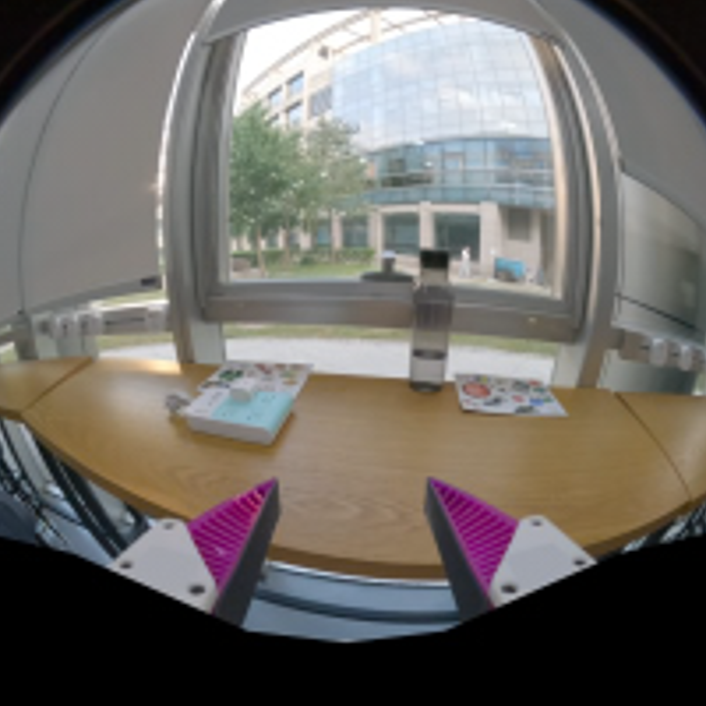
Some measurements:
Checking the surface at (340,552) against the surface at (383,453), the one with less depth is the surface at (340,552).
The camera sees the surface at (188,443) at a depth of 34.7cm.
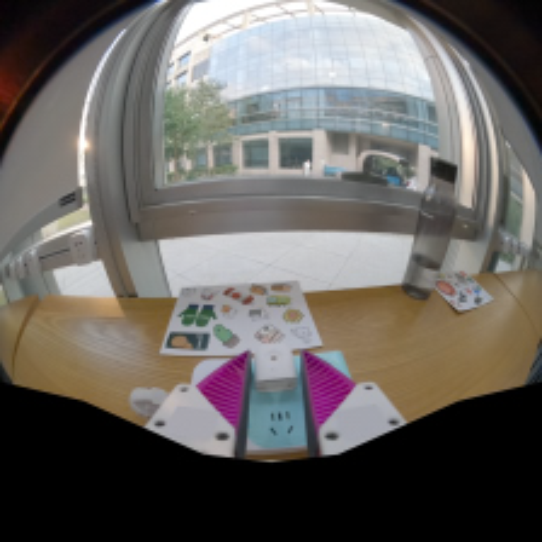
Checking the surface at (419,122) against the surface at (371,354), the one with less depth is the surface at (371,354).
The camera sees the surface at (165,170) at a depth of 33.9cm.
